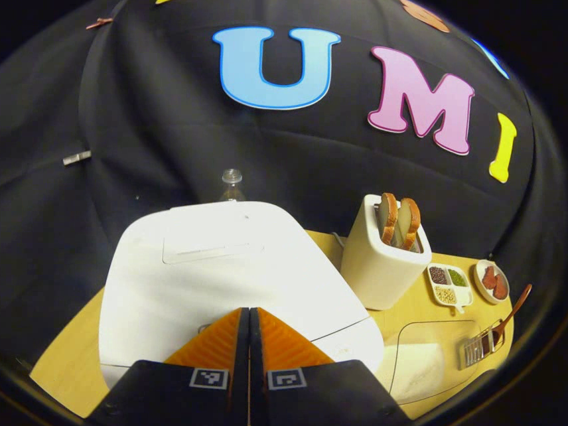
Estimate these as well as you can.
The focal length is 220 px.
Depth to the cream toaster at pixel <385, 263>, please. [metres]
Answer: 0.290 metres.
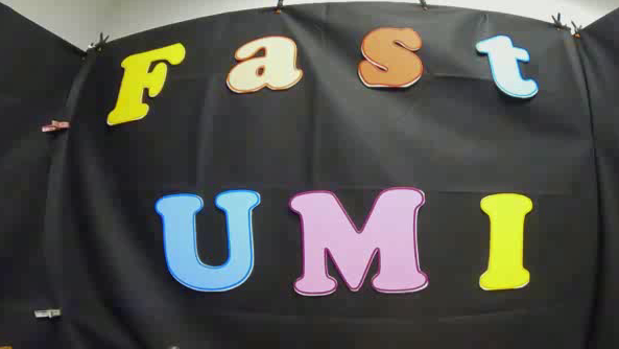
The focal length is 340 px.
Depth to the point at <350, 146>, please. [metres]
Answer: 0.916 metres.
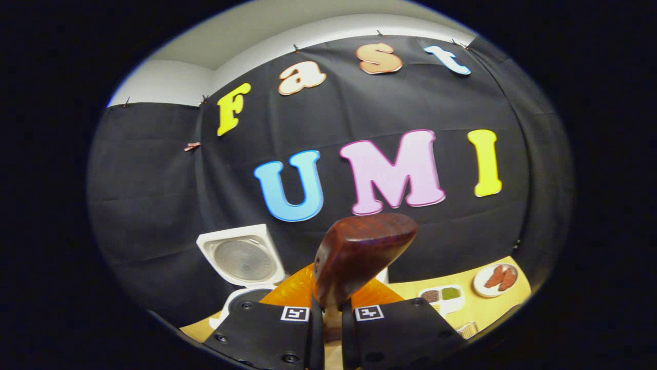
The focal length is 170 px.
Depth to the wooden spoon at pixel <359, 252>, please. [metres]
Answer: 0.054 metres.
